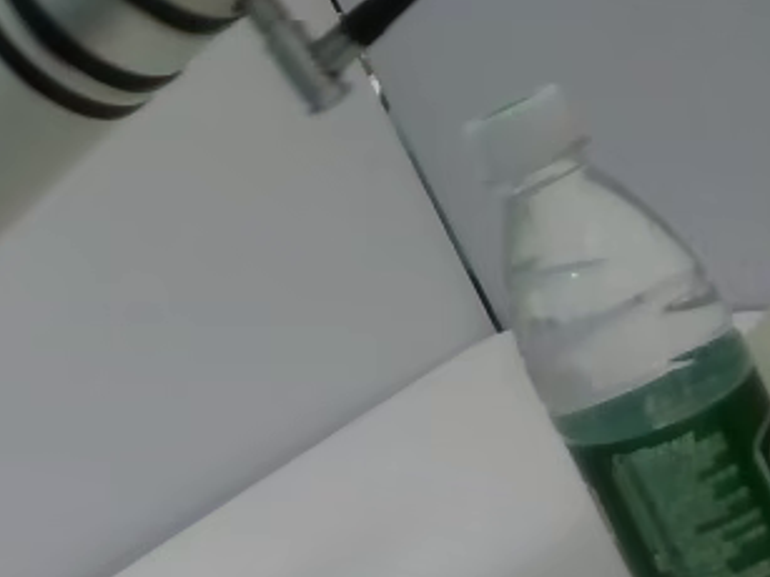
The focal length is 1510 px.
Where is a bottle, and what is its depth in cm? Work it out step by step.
Pixel: (638, 365)
Edges: (566, 438), (746, 348)
Span in pixels = √((746 − 566)² + (438 − 348)²) = 201 px
Physical span ≈ 5.6 cm
Distance from the camera = focal length × physical span / span in pixels = 1510 × 5.6 / 201 = 42.1 cm
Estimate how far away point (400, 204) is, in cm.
97.4
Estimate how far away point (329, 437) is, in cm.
91.8
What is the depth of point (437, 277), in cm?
97.4
